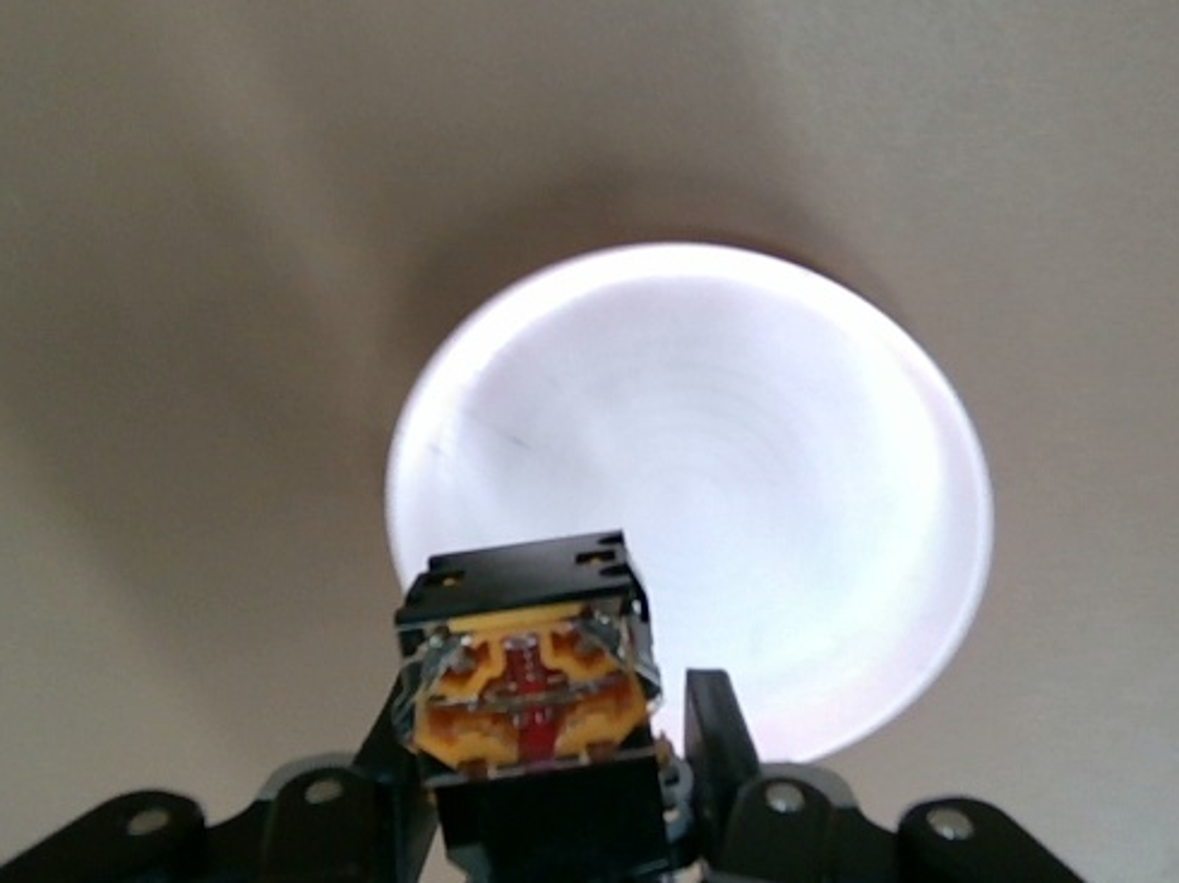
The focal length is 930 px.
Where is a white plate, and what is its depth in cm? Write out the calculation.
Pixel: (692, 397)
Edge pixels: (453, 336), (960, 632)
Apparent size = sqrt((960 - 453)^2 + (632 - 336)^2) = 587 px
Real size: about 18.2 cm
Depth = focal length * real size / apparent size = 930 * 18.2 / 587 = 28.8 cm
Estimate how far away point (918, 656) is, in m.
0.299
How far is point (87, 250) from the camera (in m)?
0.296
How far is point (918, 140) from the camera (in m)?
0.261
